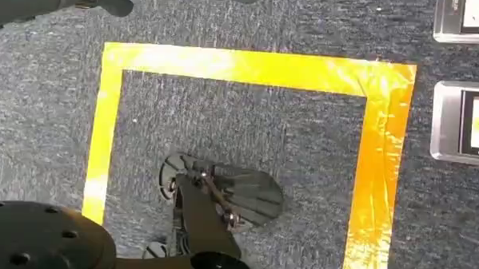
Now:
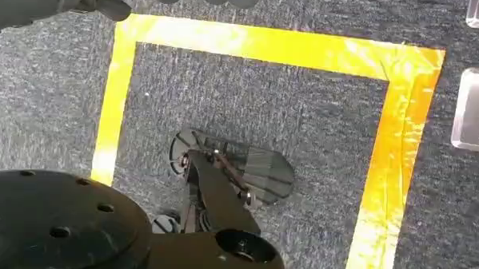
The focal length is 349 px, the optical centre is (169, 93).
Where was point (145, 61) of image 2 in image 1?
[132, 88]
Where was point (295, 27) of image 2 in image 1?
[274, 49]
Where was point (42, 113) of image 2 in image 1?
[34, 144]
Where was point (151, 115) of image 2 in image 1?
[140, 141]
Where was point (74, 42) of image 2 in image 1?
[63, 73]
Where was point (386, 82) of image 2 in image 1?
[364, 98]
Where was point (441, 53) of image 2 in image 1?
[413, 67]
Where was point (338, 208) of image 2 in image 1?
[328, 226]
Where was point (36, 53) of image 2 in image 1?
[26, 85]
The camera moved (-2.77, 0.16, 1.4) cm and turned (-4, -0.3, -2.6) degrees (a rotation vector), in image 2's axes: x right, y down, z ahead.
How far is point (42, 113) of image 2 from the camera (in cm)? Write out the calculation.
Same point in image 1: (34, 144)
Lens distortion: small
With the camera's turn undone = (34, 144) rotated by (4, 0.3, 2.6) degrees = (35, 113)
Shift in x = 35 - 42 = -7 px, too small to triangulate
Depth ≈ 102.0 cm
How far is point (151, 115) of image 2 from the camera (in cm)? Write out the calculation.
Same point in image 1: (140, 141)
Lens distortion: small
With the camera's turn undone = (140, 141) rotated by (4, 0.3, 2.6) degrees = (140, 115)
Shift in x = 140 - 151 = -11 px
Pixels from centre = 140 - 169 = -29 px
Depth = (focal length × move right - pixels from centre × move ahead) / shift = (349 × (-2.77) - (-29) × 1.4) / (-11) = (-966.73 - (-40.6)) / (-11) = -926.13 / (-11) = 84.2 cm
